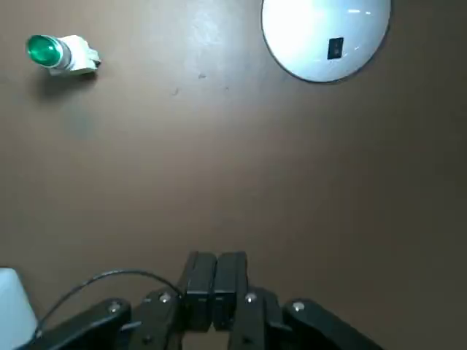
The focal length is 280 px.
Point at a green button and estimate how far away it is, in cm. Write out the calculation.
Position in the image: (44, 51)
Endpoints: (39, 64), (48, 37)
Apparent span = √((48 - 39)² + (64 - 37)²) = 28 px
Real span ≈ 2.4 cm
Distance = focal length × real span / apparent span = 280 × 2.4 / 28 = 24.0 cm
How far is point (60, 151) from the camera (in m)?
0.344
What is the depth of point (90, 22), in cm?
30.5
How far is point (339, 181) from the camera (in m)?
0.372
